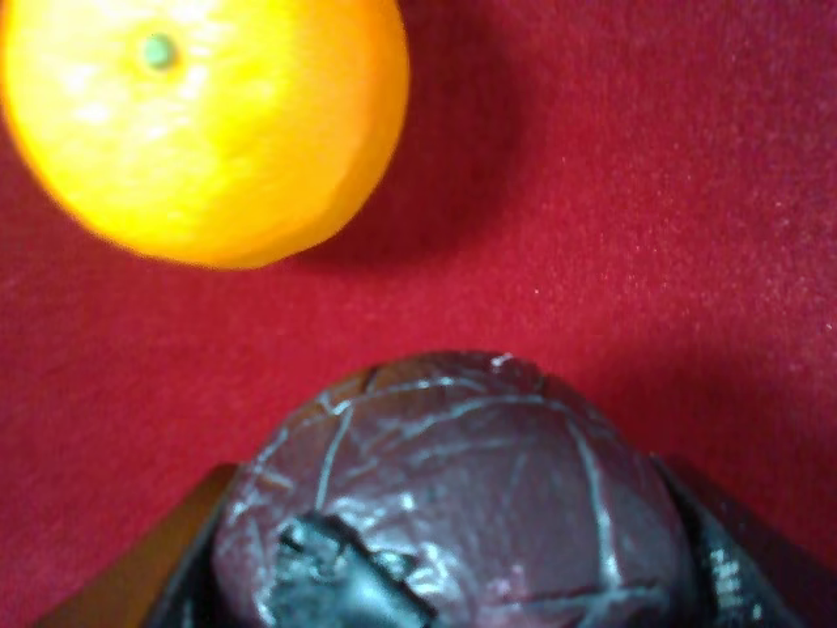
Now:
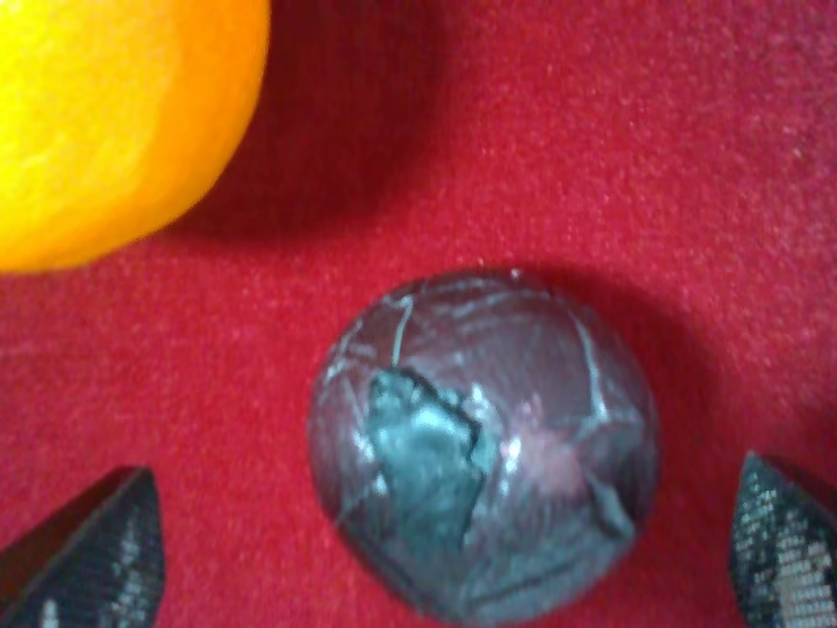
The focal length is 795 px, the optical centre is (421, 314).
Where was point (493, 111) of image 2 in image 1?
[553, 176]
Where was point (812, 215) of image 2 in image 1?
[798, 271]
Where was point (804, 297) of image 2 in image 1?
[791, 336]
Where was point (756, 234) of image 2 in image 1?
[753, 284]
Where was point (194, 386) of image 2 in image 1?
[300, 378]
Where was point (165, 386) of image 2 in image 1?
[277, 377]
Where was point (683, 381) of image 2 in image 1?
[692, 398]
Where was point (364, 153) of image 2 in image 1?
[451, 202]
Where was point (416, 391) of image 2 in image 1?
moved
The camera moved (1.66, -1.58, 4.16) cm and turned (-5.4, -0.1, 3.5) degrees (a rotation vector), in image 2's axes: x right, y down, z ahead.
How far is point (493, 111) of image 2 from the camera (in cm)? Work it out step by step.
Match in image 1: (553, 176)
Lens distortion: small
Without the rotation = (553, 176) rotated by (5.4, 0.1, -3.5) degrees = (546, 89)
Shift in x = 546 - 493 = 53 px
Pixels from centre = 546 - 421 = 125 px
Depth = (focal length * move right - pixels from centre * move ahead) / shift = (795 * 1.66 - 125 * 4.16) / 53 = (1319.7 - 520) / 53 = 799.7 / 53 = 15.1 cm
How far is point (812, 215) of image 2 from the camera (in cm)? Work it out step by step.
Match in image 1: (798, 271)
Lens distortion: small
Without the rotation = (798, 271) rotated by (5.4, 0.1, -3.5) degrees = (798, 172)
Shift in y = 172 - 215 = -43 px
Pixels from centre = 172 - 314 = -142 px
Depth = (focal length * move down - pixels from centre * move ahead) / shift = (795 * (-1.58) - (-142) * 4.16) / (-43) = (-1256.1 - (-590.72)) / (-43) = -665.38 / (-43) = 15.5 cm
